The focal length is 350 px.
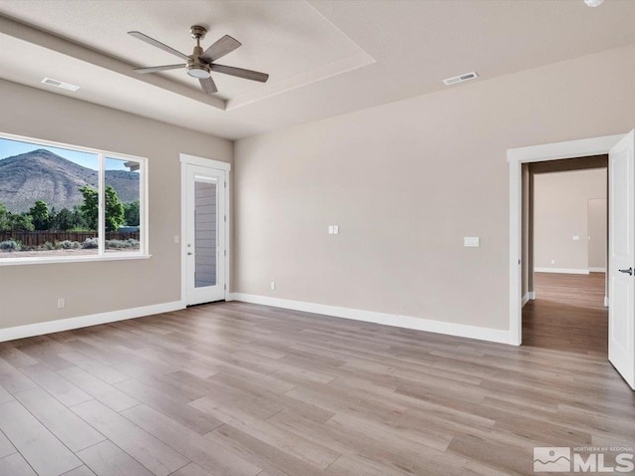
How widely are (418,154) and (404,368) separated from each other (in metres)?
2.76

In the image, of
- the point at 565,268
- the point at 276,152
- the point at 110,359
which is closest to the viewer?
the point at 110,359

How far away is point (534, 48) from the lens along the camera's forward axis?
11.2ft

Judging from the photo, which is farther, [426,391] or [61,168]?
[61,168]

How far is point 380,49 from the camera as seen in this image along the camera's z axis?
3.43 metres

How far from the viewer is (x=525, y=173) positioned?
6077 mm

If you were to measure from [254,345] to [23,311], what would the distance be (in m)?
2.90

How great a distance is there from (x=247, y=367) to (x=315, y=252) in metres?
2.66

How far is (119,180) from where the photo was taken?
5306mm

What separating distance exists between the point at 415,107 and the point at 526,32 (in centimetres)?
168

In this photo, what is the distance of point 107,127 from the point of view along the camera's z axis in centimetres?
509

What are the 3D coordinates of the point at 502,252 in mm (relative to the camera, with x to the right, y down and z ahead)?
(2155, 169, 4122)

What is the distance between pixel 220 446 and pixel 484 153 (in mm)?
4023

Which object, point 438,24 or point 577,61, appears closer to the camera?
point 438,24

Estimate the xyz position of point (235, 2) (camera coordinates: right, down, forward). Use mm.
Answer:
(-694, -2002, 3017)

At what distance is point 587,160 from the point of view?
21.6 ft

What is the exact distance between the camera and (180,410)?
2.55 m

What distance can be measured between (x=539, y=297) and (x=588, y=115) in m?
4.56

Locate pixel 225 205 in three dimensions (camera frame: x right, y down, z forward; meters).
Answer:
(-1.74, -0.61, 6.75)

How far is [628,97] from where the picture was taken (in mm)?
3459

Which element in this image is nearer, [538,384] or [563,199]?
[538,384]

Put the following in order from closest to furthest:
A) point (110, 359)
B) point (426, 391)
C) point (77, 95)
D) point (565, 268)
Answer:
point (426, 391) < point (110, 359) < point (77, 95) < point (565, 268)

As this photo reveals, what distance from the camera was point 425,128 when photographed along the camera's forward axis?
4662 mm
